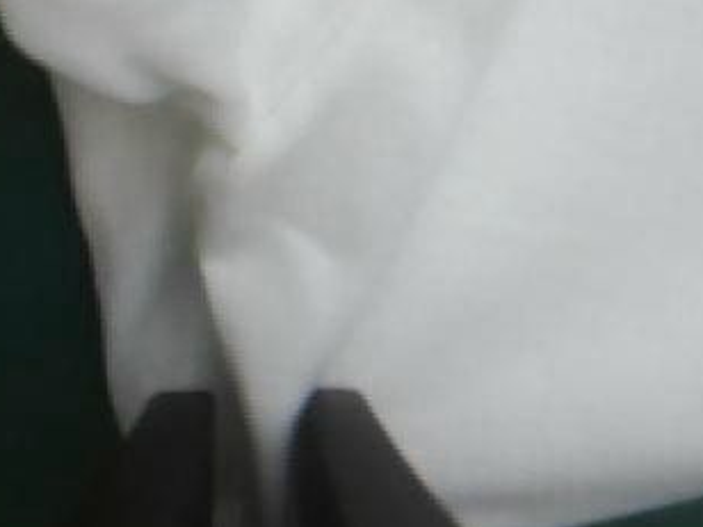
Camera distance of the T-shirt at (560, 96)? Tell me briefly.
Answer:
It's roughly 11.4 centimetres from the lens.
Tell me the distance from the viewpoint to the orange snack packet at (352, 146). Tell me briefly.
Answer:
I don't see any orange snack packet in this image.
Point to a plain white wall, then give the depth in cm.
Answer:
The camera can't see the plain white wall from here.
